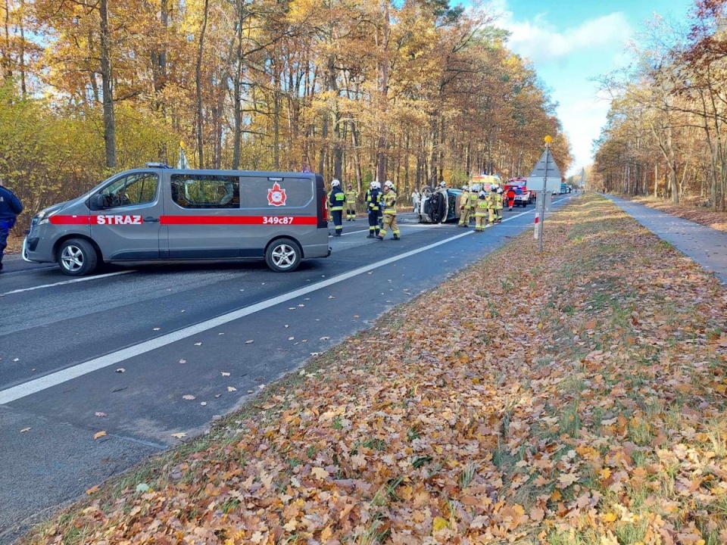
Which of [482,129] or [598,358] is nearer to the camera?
[598,358]

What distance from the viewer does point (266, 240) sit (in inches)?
419

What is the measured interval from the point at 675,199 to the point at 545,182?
33.2m

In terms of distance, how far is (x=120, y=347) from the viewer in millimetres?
5781

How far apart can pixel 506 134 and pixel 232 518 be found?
5136 centimetres

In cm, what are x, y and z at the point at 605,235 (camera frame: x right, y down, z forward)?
(721, -109, 1508)

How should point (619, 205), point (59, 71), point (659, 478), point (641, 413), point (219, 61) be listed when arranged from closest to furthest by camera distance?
1. point (659, 478)
2. point (641, 413)
3. point (59, 71)
4. point (219, 61)
5. point (619, 205)

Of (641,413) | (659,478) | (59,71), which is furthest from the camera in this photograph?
(59,71)

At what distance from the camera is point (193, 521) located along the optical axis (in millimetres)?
2820

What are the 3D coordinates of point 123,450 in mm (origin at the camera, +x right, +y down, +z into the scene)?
(-1717, 1278, 3627)

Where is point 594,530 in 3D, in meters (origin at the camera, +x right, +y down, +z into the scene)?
(1.14, 1.27, 2.49)

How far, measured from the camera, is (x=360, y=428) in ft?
12.4

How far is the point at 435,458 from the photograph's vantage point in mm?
3428

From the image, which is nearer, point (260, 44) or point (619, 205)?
point (260, 44)

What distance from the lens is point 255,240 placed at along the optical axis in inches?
417

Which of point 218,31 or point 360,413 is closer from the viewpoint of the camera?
point 360,413

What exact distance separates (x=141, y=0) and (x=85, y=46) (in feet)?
8.56

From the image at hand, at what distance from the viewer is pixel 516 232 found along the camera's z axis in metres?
20.4

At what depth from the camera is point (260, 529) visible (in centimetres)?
273

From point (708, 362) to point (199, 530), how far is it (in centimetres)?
416

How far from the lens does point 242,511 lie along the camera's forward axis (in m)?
2.88

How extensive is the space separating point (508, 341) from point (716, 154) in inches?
1257

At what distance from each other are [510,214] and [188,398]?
102 ft
